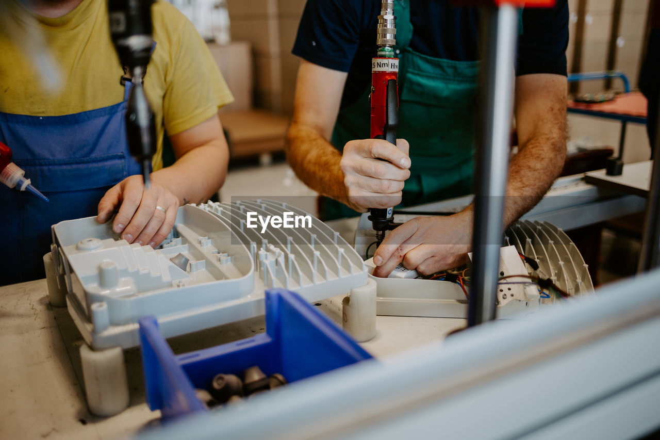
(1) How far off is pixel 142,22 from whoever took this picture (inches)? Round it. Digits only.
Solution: 30
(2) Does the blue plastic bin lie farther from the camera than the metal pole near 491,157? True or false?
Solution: True
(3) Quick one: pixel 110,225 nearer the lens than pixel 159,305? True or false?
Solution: False
